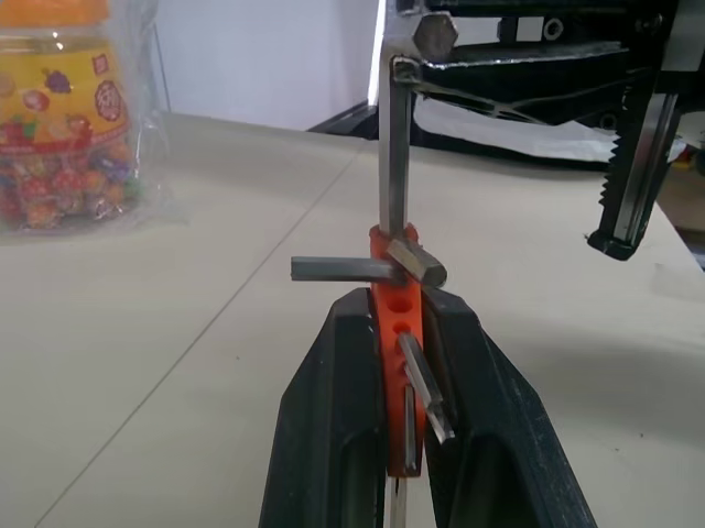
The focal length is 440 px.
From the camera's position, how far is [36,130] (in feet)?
1.078

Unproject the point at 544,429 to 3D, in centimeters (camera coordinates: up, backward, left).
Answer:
(-2.3, -6.2, -2.8)

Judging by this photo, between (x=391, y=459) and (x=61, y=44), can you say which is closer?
(x=391, y=459)

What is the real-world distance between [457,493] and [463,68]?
0.234ft

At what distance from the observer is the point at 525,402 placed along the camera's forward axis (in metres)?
0.064

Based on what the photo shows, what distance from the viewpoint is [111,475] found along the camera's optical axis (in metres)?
0.205

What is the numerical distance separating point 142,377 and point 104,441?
0.139 ft

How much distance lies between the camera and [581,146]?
1.882 feet

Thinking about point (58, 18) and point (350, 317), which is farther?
point (58, 18)

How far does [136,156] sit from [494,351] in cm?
43.0

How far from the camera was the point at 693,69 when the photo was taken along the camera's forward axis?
10.3 cm

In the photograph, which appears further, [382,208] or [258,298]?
[258,298]

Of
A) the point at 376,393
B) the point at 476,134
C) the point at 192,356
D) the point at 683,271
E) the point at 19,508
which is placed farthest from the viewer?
the point at 476,134

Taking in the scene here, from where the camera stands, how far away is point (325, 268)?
0.086m

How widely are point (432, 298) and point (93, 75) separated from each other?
1.257 ft

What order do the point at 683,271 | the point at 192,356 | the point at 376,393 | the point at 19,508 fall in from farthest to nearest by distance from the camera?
the point at 683,271 > the point at 192,356 > the point at 19,508 > the point at 376,393

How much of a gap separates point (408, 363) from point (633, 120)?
9.1 centimetres

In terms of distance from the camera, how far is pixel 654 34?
10.0cm

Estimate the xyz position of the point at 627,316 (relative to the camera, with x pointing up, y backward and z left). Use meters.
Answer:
(-0.039, -0.334, -0.214)

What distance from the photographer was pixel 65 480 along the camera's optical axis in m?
0.201

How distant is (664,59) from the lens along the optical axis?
0.103 meters

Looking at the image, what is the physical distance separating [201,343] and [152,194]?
0.230m

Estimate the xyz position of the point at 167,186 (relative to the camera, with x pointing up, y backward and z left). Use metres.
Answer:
(0.087, -0.469, 0.199)
